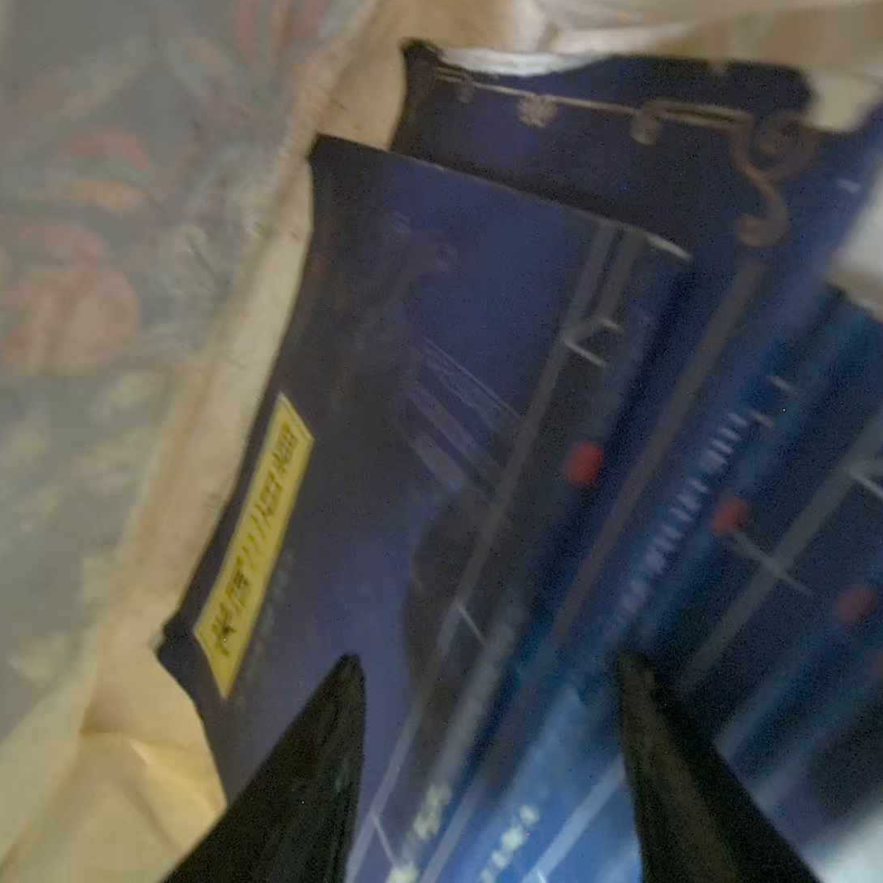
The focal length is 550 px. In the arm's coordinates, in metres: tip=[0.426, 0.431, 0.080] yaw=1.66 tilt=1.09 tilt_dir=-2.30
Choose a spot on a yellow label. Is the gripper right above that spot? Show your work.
Yellow label: pixel (223, 630)
Going straight down, the gripper lands at: (499, 695)
Gap right in the picture ≈ -0.110 m
Gap up in the picture ≈ -0.002 m
Picture right, in the arm's axes = (cos(yaw), sin(yaw)) = (cos(1.66), sin(1.66)) = (-0.089, 0.996)
Picture up, in the arm's axes = (-sin(yaw), cos(yaw)) = (-0.996, -0.089)
Move = gap right × picture right + gap up × picture up = -0.110 × (-0.089, 0.996) + (-0.002) × (-0.996, -0.089) = (0.012, -0.109) m
New position = tip + move = (0.426, 0.431) + (0.012, -0.109) = (0.438, 0.322) m
Length of the move = √(0.012² + (-0.109)²) = 0.110 m
Lined up (within 0.02 m)? 0.110 ≥ 0.02, so no
